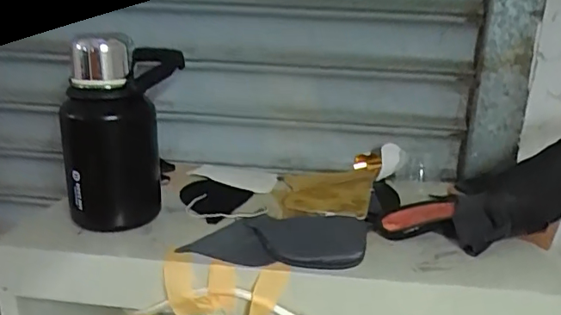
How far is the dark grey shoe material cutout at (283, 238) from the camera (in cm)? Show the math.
Endpoints: (175, 249), (365, 252)
Actual span ≈ 20.3 cm
Span in the image = √((365 - 175)² + (252 - 249)²) = 190 px
Focal length ≈ 530 px
Depth = focal length · actual span / span in the image = 530 · 20.3 / 190 = 56.6 cm
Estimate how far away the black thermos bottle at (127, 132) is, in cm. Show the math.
Endpoints: (124, 33), (90, 230)
Actual span ≈ 22.8 cm
Span in the image = √((124 - 90)² + (230 - 33)²) = 200 px
Depth = focal length · actual span / span in the image = 530 · 22.8 / 200 = 60.4 cm
